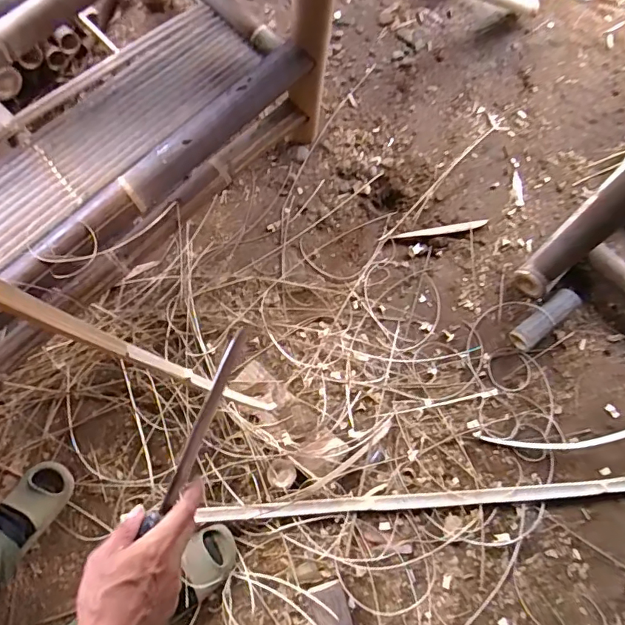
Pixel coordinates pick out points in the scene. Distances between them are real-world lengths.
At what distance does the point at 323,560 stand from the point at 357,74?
1.22 m

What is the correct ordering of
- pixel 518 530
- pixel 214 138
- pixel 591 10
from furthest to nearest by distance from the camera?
pixel 591 10, pixel 518 530, pixel 214 138

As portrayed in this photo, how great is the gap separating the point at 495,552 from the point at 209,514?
0.61 metres

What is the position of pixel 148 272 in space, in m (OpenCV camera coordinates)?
(-0.395, -0.097, 1.174)

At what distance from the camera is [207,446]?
1.07 metres

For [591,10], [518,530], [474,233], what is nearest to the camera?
[518,530]

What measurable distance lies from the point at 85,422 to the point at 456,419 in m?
0.84

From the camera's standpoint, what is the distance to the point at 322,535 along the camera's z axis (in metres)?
1.03

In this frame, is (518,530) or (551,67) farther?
(551,67)

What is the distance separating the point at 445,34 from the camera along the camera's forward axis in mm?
1386

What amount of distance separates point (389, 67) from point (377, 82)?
0.196 feet

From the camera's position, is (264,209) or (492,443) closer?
(492,443)

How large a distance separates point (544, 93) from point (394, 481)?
3.620 feet

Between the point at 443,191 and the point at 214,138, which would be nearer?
the point at 214,138

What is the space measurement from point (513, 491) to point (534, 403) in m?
0.21

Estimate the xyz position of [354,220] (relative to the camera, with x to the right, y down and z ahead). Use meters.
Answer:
(0.107, -0.234, 1.239)

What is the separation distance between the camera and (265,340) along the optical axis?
1144mm

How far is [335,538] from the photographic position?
1.03m

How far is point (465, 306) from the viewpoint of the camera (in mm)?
1184

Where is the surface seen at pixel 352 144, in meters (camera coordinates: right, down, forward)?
(0.105, -0.445, 1.290)

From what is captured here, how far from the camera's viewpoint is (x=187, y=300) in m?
1.16

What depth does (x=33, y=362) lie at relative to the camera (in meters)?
1.12

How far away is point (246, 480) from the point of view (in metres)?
1.07
